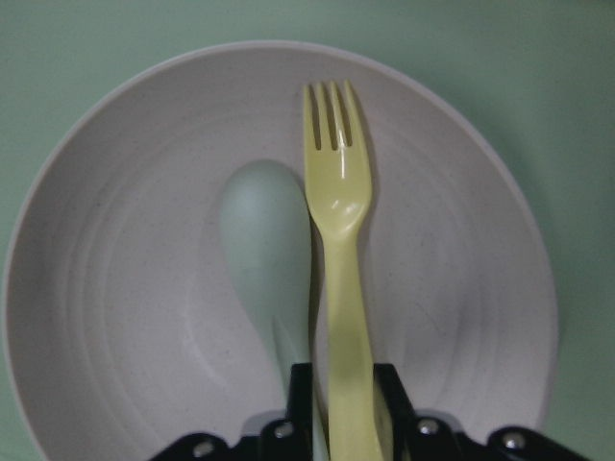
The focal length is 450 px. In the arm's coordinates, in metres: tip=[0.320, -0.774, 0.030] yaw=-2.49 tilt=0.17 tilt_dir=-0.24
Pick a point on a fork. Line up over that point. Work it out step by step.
Fork: pixel (338, 177)
Spot straight below the gripper: (343, 389)
Gap right in the picture: about 0.000 m
Gap up in the picture: about 0.078 m
Picture right, in the arm's axes = (cos(yaw), sin(yaw)) = (cos(-2.49), sin(-2.49)) = (-0.795, -0.606)
Picture up, in the arm's axes = (-sin(yaw), cos(yaw)) = (0.606, -0.795)
Move = gap right * picture right + gap up * picture up = 0.000 * (-0.795, -0.606) + 0.078 * (0.606, -0.795) = (0.047, -0.062) m
Target = tip + move = (0.320, -0.774) + (0.047, -0.062) = (0.367, -0.836) m
Length of the move = sqrt(0.047^2 + (-0.062)^2) = 0.078 m
Already lined up (within 0.02 m)? 0.078 >= 0.02, so no
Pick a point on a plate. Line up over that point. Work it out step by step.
Plate: pixel (133, 345)
Spot straight below the gripper: (343, 389)
Gap right in the picture: about -0.087 m
Gap up in the picture: about 0.013 m
Picture right, in the arm's axes = (cos(yaw), sin(yaw)) = (cos(-2.49), sin(-2.49)) = (-0.795, -0.606)
Picture up, in the arm's axes = (-sin(yaw), cos(yaw)) = (0.606, -0.795)
Move = gap right * picture right + gap up * picture up = -0.087 * (-0.795, -0.606) + 0.013 * (0.606, -0.795) = (0.077, 0.042) m
Target = tip + move = (0.320, -0.774) + (0.077, 0.042) = (0.397, -0.732) m
Length of the move = sqrt(0.077^2 + 0.042^2) = 0.088 m
Already lined up (within 0.02 m)? 0.088 >= 0.02, so no
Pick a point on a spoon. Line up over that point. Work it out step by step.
Spoon: pixel (263, 210)
Spot straight below the gripper: (343, 389)
Gap right in the picture: about -0.027 m
Gap up in the picture: about 0.066 m
Picture right, in the arm's axes = (cos(yaw), sin(yaw)) = (cos(-2.49), sin(-2.49)) = (-0.795, -0.606)
Picture up, in the arm's axes = (-sin(yaw), cos(yaw)) = (0.606, -0.795)
Move = gap right * picture right + gap up * picture up = -0.027 * (-0.795, -0.606) + 0.066 * (0.606, -0.795) = (0.061, -0.036) m
Target = tip + move = (0.320, -0.774) + (0.061, -0.036) = (0.381, -0.810) m
Length of the move = sqrt(0.061^2 + (-0.036)^2) = 0.071 m
Already lined up (within 0.02 m)? 0.071 >= 0.02, so no
